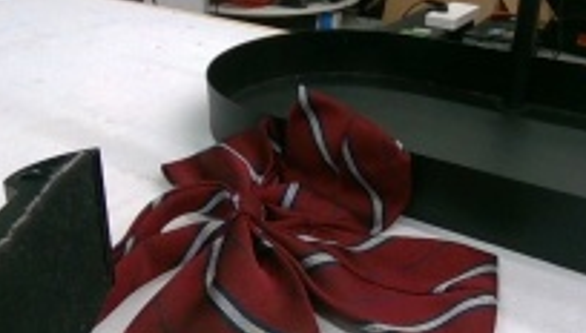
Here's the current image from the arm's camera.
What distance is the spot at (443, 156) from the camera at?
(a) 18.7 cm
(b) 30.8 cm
b
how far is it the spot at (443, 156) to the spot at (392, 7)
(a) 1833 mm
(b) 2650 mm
b
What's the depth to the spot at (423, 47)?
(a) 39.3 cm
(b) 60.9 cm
a
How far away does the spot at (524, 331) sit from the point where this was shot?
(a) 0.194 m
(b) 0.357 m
a
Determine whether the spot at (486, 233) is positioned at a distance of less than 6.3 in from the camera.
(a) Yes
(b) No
b
